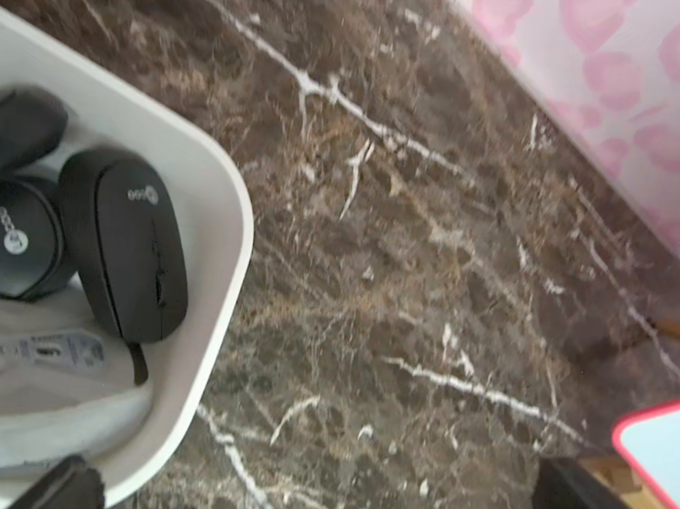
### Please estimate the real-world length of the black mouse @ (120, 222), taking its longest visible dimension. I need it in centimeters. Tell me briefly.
I'd put the black mouse @ (120, 222) at 9.6 cm.

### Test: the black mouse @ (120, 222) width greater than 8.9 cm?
No

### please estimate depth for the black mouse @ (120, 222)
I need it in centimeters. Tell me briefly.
The camera is 22.6 cm from the black mouse @ (120, 222).

